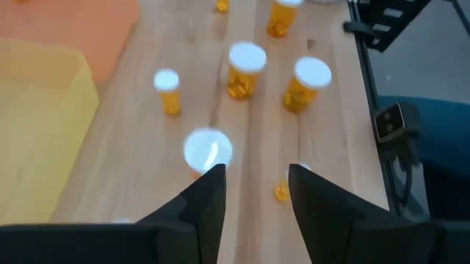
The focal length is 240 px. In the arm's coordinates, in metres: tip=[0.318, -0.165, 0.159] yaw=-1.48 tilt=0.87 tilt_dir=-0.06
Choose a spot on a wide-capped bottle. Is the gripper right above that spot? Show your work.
Wide-capped bottle: pixel (208, 149)
Going straight down, the gripper lands at: (220, 226)
Offset right in the picture ≈ -0.020 m
Offset up in the picture ≈ 0.058 m
Picture right, in the arm's axes = (cos(yaw), sin(yaw)) = (cos(-1.48), sin(-1.48)) = (0.091, -0.996)
Picture up, in the arm's axes = (-sin(yaw), cos(yaw)) = (0.996, 0.091)
Move = offset right × picture right + offset up × picture up = -0.020 × (0.091, -0.996) + 0.058 × (0.996, 0.091) = (0.056, 0.025) m
Target = tip + move = (0.318, -0.165) + (0.056, 0.025) = (0.374, -0.140) m
Length of the move = √(0.056² + 0.025²) = 0.061 m
Lined up (within 0.02 m)? 0.061 ≥ 0.02, so no
